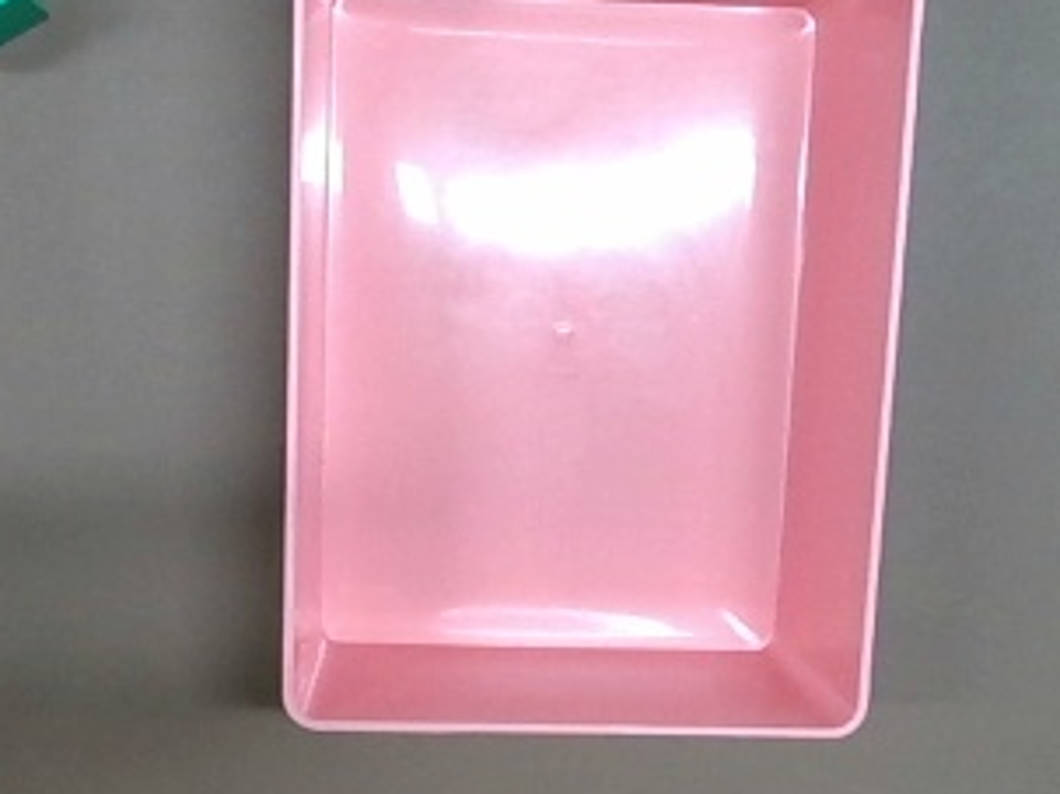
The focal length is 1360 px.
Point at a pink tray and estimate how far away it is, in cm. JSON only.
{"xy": [603, 148], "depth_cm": 61.6}
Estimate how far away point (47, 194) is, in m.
0.613
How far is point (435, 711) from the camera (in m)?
0.571
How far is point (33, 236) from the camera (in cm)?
61.6
